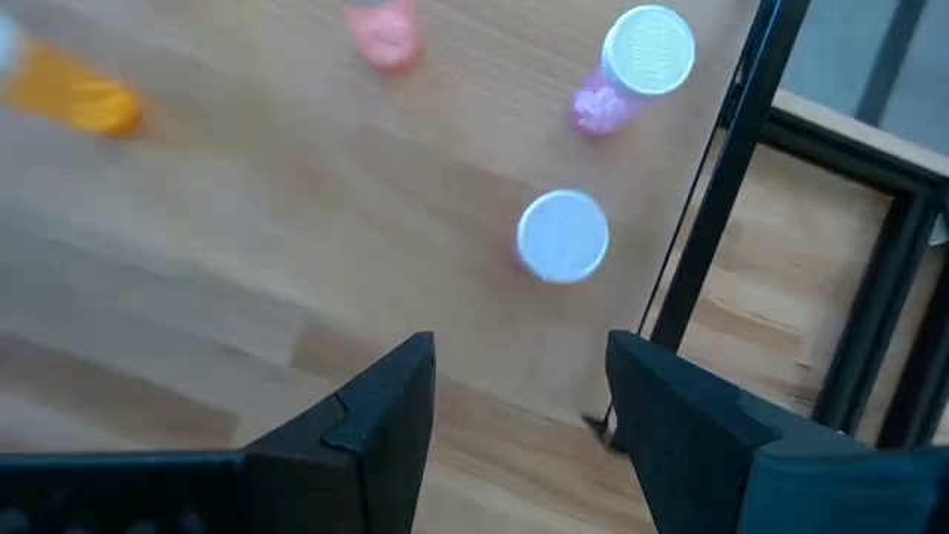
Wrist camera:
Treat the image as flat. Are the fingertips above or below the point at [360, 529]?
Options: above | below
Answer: above
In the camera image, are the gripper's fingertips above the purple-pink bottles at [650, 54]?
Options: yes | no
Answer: no
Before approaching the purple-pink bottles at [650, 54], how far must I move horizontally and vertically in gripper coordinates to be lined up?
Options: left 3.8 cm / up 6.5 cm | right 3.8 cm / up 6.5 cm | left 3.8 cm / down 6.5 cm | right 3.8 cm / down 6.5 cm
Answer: right 3.8 cm / up 6.5 cm
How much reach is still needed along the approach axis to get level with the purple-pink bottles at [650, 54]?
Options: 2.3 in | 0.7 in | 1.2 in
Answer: 2.3 in
